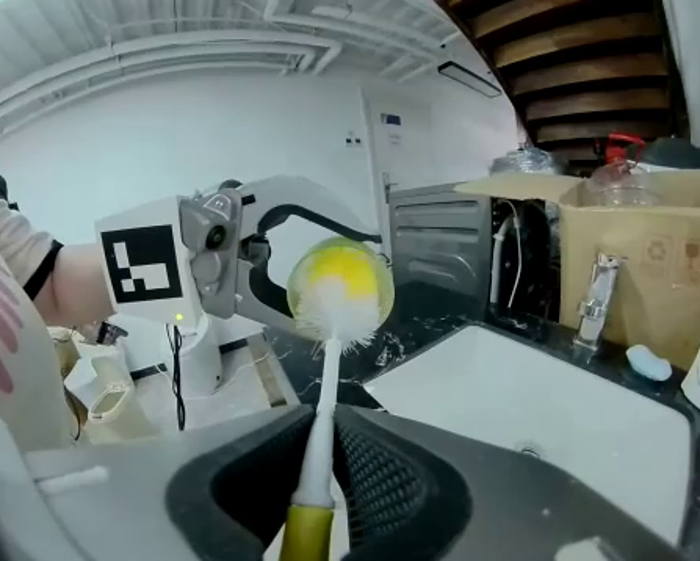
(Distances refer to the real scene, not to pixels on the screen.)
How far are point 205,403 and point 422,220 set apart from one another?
1.817m

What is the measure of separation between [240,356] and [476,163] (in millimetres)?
3807

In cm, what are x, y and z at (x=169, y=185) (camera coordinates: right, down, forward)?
(-146.5, -80.5, 156.9)

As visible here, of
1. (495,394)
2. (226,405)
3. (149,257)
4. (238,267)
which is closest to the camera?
(149,257)

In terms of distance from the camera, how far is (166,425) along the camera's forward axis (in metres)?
1.206

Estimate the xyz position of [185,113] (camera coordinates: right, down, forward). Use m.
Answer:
(-1.353, -1.444, 1.497)

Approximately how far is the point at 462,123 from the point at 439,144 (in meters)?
0.644

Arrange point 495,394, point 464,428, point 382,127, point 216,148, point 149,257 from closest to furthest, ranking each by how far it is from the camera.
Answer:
1. point 149,257
2. point 464,428
3. point 495,394
4. point 216,148
5. point 382,127

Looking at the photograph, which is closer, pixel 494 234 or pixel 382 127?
pixel 494 234

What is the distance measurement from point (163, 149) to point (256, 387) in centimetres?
208.2

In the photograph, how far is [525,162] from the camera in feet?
3.932

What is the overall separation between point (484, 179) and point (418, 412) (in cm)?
66.2

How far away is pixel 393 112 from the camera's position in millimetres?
2350

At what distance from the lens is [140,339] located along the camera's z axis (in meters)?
1.590

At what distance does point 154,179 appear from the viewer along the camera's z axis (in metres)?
1.494

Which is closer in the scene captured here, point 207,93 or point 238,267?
point 238,267

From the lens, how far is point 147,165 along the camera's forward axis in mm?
1444

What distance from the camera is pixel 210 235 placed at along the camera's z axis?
142 mm

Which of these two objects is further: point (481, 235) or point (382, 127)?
point (382, 127)

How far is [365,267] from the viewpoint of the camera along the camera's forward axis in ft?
0.519

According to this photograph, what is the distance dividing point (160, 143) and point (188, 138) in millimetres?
245

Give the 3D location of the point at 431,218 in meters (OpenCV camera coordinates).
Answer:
(0.318, -0.241, 0.896)

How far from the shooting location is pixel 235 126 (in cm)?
171.4
